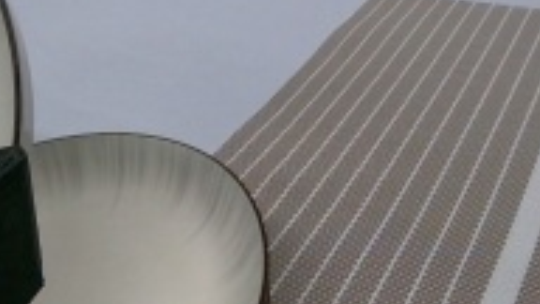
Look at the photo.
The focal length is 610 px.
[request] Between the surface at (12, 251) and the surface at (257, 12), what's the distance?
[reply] ~39.6 centimetres
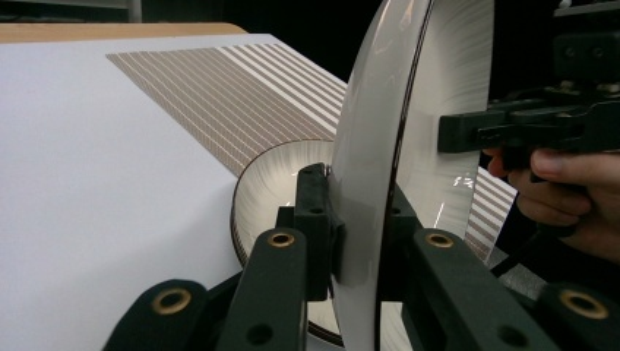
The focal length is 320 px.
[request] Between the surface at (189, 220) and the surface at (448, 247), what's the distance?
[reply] ~20.9 centimetres
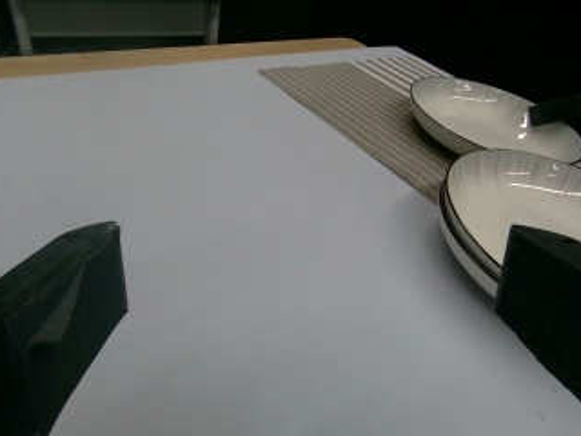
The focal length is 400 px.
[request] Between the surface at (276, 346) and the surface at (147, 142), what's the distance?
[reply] ~19.9 centimetres
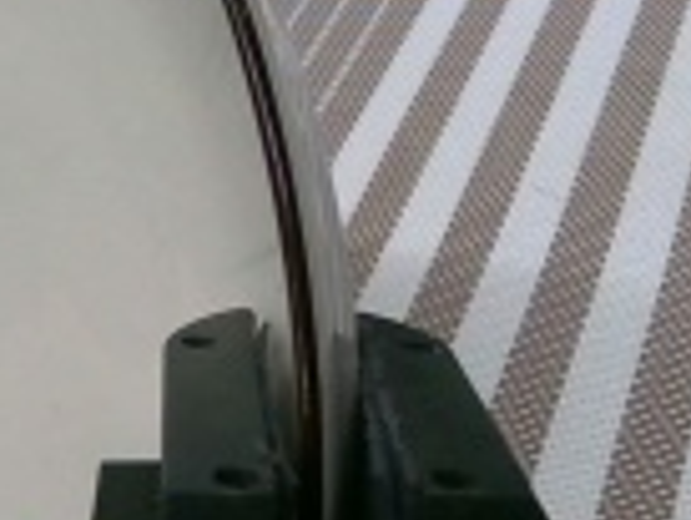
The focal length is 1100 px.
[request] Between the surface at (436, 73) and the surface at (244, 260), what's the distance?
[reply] ~18.0 centimetres
